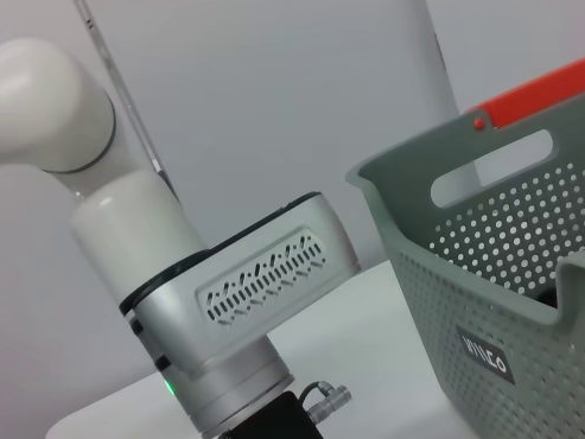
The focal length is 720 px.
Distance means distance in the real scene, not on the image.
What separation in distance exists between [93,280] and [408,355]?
1.197 feet

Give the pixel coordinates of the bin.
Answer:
(554, 310)

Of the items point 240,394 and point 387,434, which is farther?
point 387,434

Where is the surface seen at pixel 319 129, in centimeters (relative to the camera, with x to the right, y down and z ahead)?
(3.1, -10.0, 80.7)

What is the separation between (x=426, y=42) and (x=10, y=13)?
17.04 inches

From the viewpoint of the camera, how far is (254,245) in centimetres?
35.7

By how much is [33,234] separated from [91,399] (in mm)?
205

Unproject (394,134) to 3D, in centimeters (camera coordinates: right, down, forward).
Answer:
(11.7, -9.8, 82.9)

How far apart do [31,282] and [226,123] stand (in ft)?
0.89

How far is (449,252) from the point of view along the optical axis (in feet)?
1.89

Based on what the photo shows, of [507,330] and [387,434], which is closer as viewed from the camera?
[507,330]

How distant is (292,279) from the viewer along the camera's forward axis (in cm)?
35.9

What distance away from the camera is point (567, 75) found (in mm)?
564

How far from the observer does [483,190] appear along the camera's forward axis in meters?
0.58

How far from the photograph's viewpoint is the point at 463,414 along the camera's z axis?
0.51 metres

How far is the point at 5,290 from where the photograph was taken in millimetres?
781

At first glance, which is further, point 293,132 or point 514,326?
point 293,132

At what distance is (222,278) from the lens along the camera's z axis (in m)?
0.35
